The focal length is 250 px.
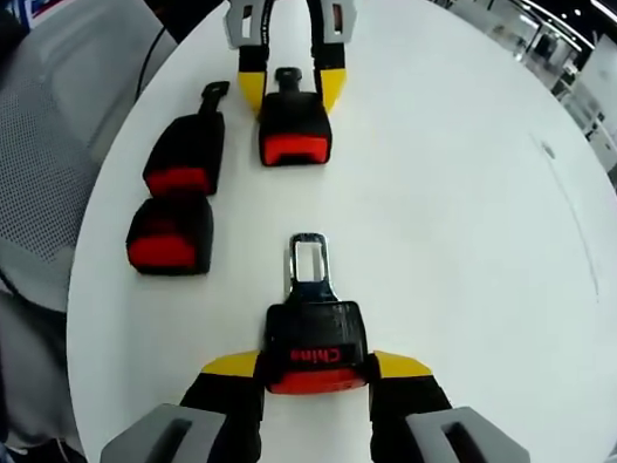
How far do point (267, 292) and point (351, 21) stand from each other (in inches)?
8.37

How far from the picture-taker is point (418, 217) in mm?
175

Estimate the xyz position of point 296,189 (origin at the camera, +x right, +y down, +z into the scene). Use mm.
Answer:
(-8, -30, 178)

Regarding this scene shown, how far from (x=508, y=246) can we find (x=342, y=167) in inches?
6.64

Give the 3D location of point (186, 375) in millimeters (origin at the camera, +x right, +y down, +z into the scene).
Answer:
(-73, 87, 118)

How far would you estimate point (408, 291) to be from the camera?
15.0cm

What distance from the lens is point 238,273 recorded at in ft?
0.487

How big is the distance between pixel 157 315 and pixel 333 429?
0.423ft

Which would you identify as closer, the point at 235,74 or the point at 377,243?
the point at 377,243

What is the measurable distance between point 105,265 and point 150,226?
0.223 feet

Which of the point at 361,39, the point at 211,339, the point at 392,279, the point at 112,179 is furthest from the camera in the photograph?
the point at 361,39

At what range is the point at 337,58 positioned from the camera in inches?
6.55

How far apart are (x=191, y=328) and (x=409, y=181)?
7.60 inches

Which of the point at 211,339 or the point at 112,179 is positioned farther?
the point at 112,179

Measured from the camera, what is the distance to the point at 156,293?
13.7cm

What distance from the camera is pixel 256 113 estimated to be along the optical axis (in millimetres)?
206

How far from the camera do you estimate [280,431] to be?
108 mm

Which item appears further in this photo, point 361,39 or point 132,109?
point 361,39

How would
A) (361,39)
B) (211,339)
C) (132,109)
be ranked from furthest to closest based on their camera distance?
(361,39)
(132,109)
(211,339)

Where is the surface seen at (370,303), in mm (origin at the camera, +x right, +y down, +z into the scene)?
(38, 44, 146)

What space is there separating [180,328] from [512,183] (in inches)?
13.33

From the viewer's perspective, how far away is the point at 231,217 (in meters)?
0.164

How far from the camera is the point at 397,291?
5.90 inches
